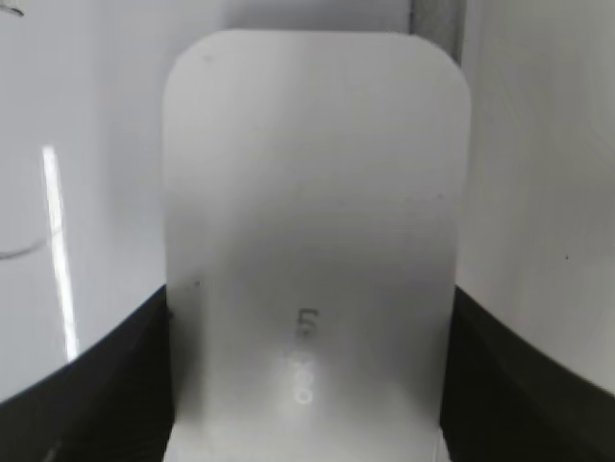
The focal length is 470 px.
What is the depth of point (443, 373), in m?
0.10
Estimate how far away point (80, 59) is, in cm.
14.0
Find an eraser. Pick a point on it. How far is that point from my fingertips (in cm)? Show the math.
Where the fingertips would meet: at (305, 312), depth ≈ 12.1 cm
Eraser: at (312, 213), depth ≈ 9.4 cm
Ahead = object depth - fingertip depth = 9.4 - 12.1 = -2.7 cm
Right of the fingertips ≈ 0.2 cm
Down from the fingertips ≈ -2.5 cm
Total distance = √(ahead² + right² + down²) = √((-2.7)² + 0.2² + (-2.5)²) = 3.7 cm
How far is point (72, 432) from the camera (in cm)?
6.2
